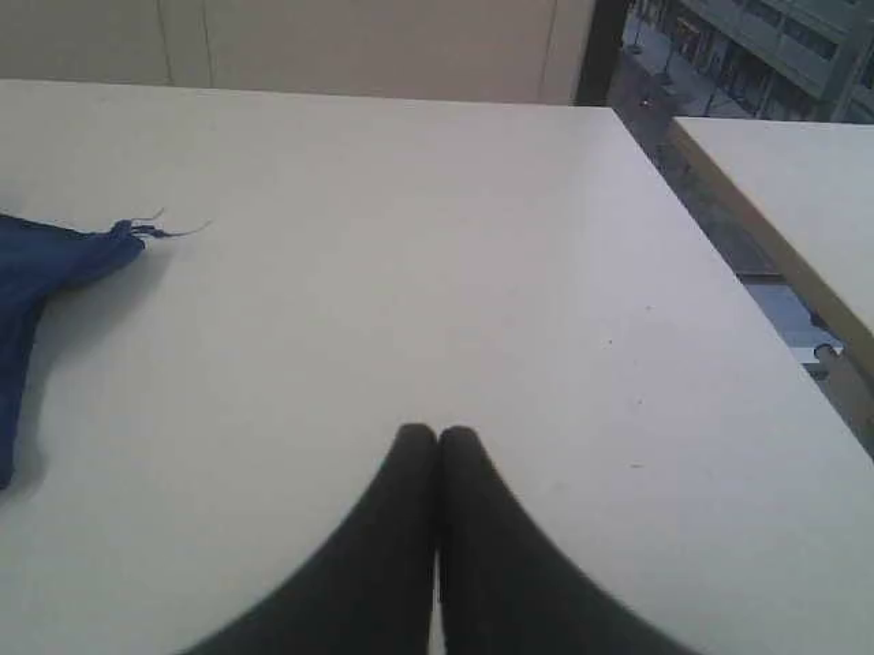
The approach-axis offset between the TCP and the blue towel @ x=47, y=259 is 27.7 cm.
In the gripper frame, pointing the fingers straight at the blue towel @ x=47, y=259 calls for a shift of 22.1 cm left and 4.4 cm down.
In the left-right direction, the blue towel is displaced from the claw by 22.1 cm left.
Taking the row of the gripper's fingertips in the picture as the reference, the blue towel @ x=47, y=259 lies above it.
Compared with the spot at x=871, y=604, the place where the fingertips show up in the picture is higher.
